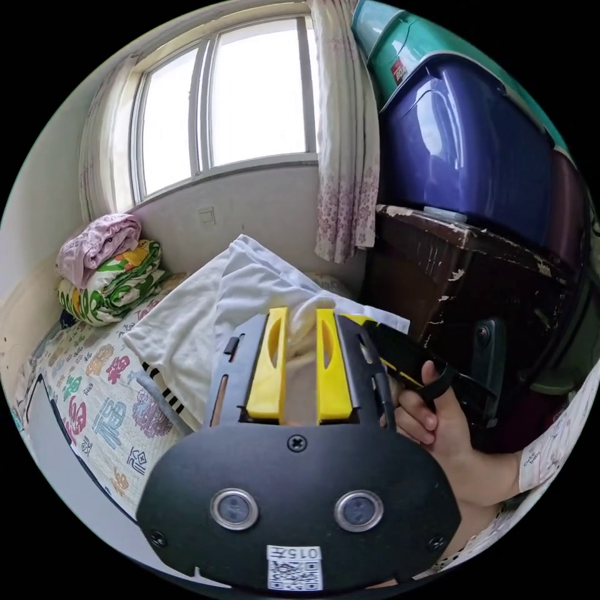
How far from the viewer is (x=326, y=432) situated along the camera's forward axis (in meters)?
0.050

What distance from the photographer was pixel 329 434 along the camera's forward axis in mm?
49

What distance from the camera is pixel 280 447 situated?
0.148 ft
